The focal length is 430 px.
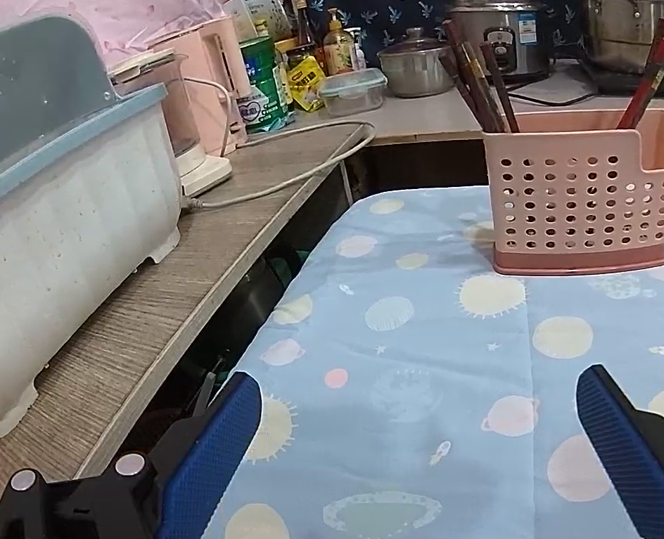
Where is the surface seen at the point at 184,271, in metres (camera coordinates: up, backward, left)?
(-0.003, -0.434, 0.155)

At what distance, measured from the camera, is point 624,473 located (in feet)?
0.233

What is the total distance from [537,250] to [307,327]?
0.233 m

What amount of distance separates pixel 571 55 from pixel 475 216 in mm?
907

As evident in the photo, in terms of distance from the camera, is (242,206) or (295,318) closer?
(295,318)

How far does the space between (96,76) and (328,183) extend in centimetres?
44.2

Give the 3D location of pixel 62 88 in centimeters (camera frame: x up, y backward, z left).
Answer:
(23.2, -46.8, 38.0)

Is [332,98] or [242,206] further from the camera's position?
[332,98]

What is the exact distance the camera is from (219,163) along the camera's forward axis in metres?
0.636

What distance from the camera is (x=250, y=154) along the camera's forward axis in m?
0.720

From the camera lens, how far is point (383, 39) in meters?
1.203

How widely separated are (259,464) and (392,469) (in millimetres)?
101

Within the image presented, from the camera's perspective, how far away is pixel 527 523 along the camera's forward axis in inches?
8.09

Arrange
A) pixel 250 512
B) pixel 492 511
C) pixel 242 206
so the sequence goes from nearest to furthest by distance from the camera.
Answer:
pixel 492 511
pixel 250 512
pixel 242 206

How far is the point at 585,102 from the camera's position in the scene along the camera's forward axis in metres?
0.687

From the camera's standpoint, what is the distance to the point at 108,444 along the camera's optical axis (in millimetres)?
268

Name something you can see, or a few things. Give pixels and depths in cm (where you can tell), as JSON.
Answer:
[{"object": "pink perforated utensil holder", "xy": [579, 198], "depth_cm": 32.8}, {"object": "kettle", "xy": [202, 95], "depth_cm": 67.1}, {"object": "rice cooker", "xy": [501, 19], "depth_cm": 77.5}, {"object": "wooden counter", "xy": [147, 314], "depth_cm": 38.4}, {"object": "blue planet-print cloth", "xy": [591, 356]}]

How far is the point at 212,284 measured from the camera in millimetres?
400
